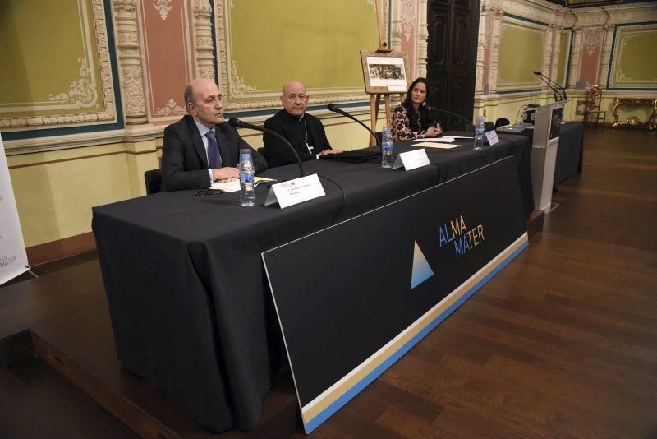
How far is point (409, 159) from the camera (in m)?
2.301
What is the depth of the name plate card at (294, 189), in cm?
165.1
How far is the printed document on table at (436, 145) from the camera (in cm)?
307.6
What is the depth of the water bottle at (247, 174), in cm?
166.7
